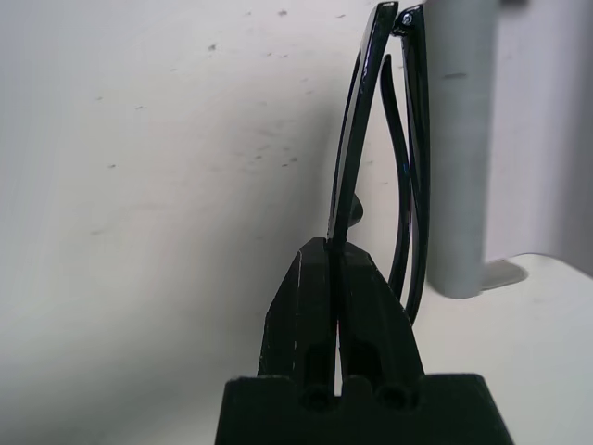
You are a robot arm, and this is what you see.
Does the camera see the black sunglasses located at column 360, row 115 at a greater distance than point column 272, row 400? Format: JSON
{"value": true}
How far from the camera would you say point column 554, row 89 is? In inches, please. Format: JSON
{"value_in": 8.0}
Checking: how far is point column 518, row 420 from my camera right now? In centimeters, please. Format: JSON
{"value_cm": 31.6}
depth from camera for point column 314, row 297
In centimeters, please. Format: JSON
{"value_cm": 9.5}
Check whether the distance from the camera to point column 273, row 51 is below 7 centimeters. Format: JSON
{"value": false}
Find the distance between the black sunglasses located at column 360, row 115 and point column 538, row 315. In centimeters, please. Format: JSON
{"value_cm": 25.2}
